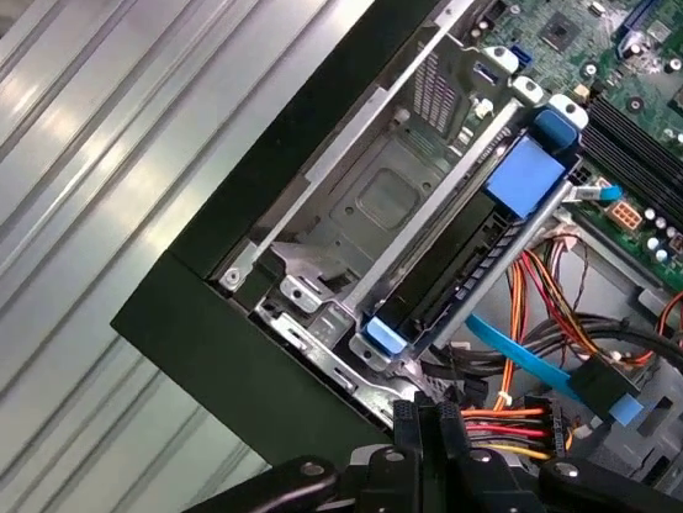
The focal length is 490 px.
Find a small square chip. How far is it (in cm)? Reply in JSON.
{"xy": [560, 30], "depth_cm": 33.7}
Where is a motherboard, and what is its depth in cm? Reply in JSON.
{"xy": [661, 28], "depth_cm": 33.8}
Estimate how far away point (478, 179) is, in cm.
20.2
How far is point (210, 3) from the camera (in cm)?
36.5
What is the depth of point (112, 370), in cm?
36.1
